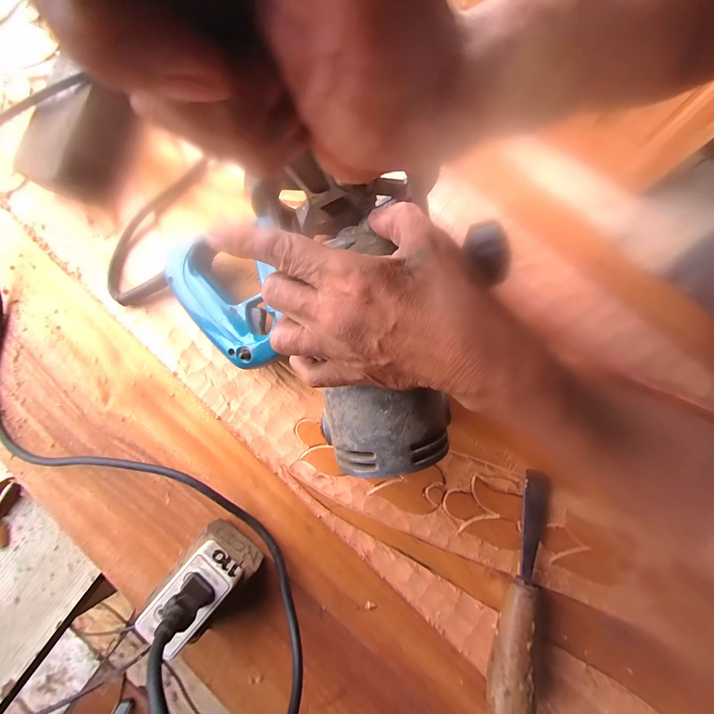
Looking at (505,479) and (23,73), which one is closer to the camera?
(505,479)

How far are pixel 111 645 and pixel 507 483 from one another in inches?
66.02

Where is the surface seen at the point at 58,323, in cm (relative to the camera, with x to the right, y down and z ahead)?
(-32.2, -3.6, 34.2)

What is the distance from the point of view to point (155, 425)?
1.078ft

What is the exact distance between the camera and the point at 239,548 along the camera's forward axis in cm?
29.2

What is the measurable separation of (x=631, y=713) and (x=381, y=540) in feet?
0.853

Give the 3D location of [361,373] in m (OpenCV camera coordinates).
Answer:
(0.003, 0.010, 0.195)

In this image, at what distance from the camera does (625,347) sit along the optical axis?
0.315 m

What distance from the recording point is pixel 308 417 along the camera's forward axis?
1.060 ft

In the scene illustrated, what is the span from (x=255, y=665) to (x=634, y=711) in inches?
13.45

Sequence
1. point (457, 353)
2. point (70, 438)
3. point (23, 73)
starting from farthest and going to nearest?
point (23, 73) → point (70, 438) → point (457, 353)

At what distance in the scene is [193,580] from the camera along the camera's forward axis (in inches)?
9.75

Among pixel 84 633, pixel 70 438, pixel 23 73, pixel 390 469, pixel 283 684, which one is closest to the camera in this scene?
pixel 390 469

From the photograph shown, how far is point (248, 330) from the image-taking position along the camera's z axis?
295mm

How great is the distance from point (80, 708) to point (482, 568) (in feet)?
5.855

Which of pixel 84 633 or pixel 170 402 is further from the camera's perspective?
pixel 84 633

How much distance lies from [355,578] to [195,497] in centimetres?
17.8

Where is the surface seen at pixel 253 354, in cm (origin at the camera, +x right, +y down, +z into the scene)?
(-9.5, -0.2, 29.2)

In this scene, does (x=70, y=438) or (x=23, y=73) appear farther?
(x=23, y=73)

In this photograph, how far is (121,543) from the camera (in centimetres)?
31.3

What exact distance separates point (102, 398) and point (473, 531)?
15.81 inches

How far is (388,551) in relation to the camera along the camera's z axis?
30.7 cm

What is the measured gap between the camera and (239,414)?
32.8cm
